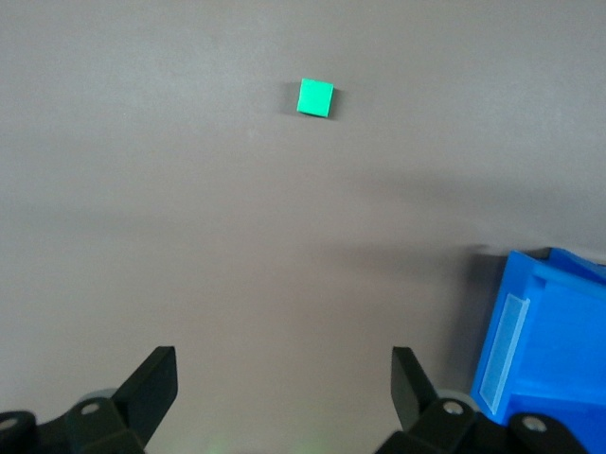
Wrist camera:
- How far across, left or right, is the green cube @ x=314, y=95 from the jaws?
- Close to 0.8 in to the right.
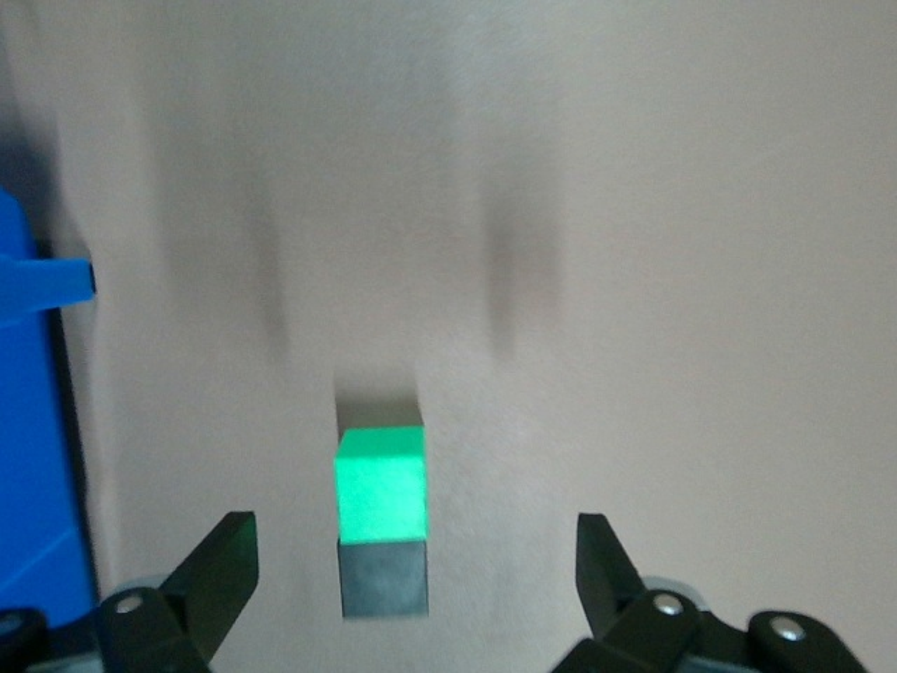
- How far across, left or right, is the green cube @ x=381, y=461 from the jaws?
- Close to 0.6 in to the left.
